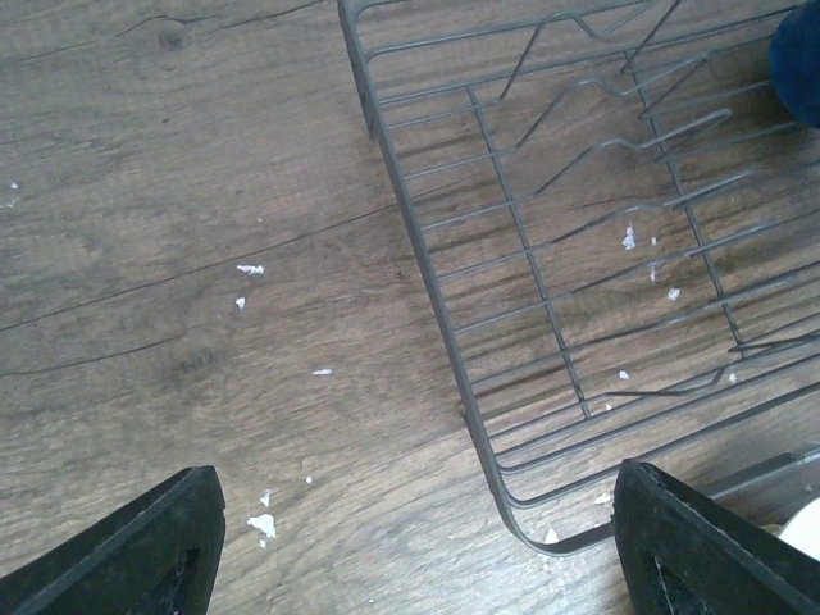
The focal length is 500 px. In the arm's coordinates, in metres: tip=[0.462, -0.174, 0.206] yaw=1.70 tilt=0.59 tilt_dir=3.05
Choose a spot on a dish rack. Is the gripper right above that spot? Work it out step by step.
Dish rack: at (602, 169)
Going straight down, the gripper lands at: (369, 422)
Error right in the picture ≈ 0.149 m
Error up in the picture ≈ 0.157 m
Picture right, in the arm's axes = (cos(yaw), sin(yaw)) = (cos(1.70), sin(1.70)) = (-0.129, 0.992)
Picture up, in the arm's axes = (-sin(yaw), cos(yaw)) = (-0.992, -0.129)
Move = error right · picture right + error up · picture up = 0.149 · (-0.129, 0.992) + 0.157 · (-0.992, -0.129) = (-0.175, 0.128) m
Target = tip + move = (0.462, -0.174) + (-0.175, 0.128) = (0.287, -0.046) m
Distance to move = √((-0.175)² + 0.128²) = 0.217 m
Lined up (within 0.02 m)? 0.217 ≥ 0.02, so no
